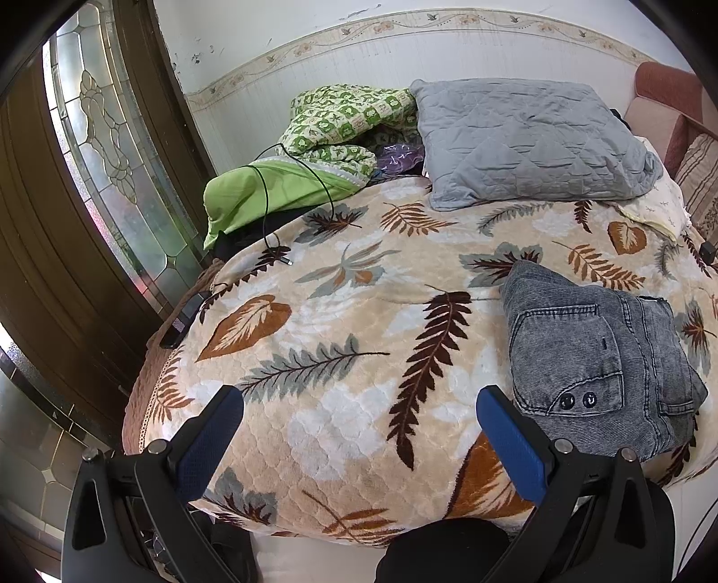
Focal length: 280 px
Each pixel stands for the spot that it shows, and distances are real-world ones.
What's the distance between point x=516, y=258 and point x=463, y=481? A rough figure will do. 335 mm
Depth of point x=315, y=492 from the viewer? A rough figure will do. 223 mm
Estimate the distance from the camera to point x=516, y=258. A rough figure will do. 381 mm
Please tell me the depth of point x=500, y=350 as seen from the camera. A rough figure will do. 275 mm
